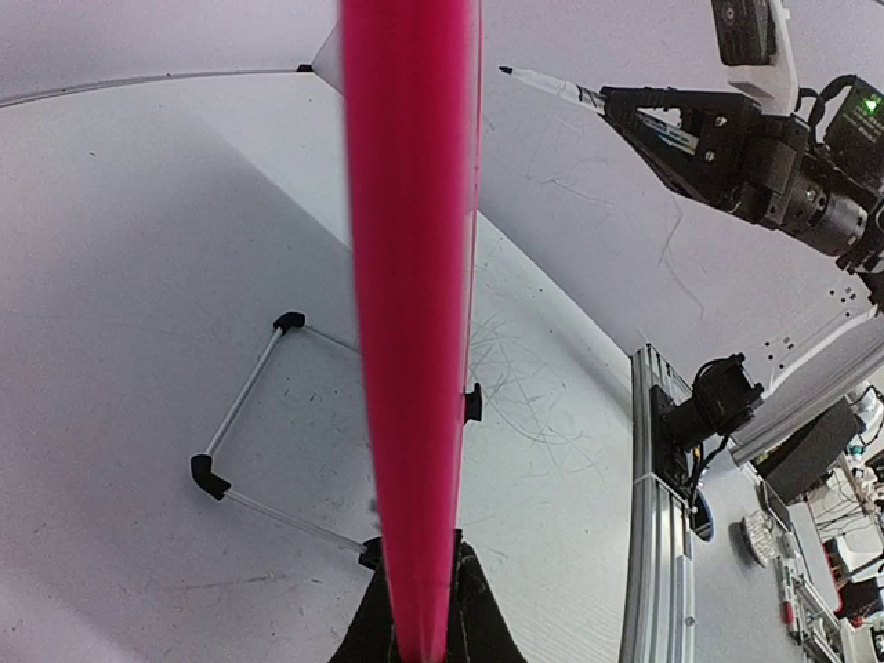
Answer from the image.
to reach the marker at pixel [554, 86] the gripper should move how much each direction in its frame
I'd say 6.5 centimetres to the right, 10.5 centimetres up and 19.3 centimetres forward.

